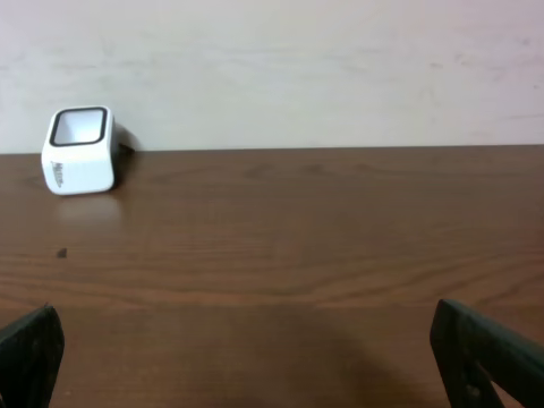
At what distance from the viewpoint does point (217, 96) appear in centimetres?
56.6

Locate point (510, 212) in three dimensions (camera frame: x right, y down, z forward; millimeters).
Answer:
(282, 10, 459)

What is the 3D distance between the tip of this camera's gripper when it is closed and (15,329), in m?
0.051

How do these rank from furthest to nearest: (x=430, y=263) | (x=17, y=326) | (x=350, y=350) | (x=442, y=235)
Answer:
(x=442, y=235)
(x=430, y=263)
(x=350, y=350)
(x=17, y=326)

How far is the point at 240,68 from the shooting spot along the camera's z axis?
0.548 meters

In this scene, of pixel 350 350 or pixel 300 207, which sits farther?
pixel 300 207

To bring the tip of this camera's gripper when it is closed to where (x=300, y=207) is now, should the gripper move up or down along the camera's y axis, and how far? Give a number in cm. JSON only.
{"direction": "up", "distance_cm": 3.0}

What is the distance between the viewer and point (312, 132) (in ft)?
1.988

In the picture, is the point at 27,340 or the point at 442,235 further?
the point at 442,235

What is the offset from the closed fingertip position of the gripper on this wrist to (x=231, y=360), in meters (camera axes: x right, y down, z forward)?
(-0.022, 0.083, 0.178)

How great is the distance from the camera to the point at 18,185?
19.61 inches

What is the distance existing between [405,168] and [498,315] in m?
0.279

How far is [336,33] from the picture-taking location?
1.747 ft

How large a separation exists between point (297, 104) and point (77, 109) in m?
0.329

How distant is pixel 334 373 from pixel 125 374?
0.152m

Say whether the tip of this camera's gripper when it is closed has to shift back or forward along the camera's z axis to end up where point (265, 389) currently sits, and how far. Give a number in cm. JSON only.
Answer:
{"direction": "forward", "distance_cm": 16.0}

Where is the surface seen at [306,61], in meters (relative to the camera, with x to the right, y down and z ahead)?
(0.050, -0.211, 0.549)

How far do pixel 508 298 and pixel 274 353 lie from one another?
214 mm

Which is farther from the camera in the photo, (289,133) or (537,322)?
(289,133)

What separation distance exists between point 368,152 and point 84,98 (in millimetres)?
460

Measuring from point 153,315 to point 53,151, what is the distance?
11.09 inches

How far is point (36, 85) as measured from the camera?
53.8 cm

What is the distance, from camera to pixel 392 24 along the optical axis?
1.747 ft

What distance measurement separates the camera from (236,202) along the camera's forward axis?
0.468m

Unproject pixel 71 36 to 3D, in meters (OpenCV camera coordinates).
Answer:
(-0.291, -0.244, 0.508)

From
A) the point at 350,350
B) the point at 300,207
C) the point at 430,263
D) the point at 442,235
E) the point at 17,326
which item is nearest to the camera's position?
the point at 17,326

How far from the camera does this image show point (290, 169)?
0.551 metres
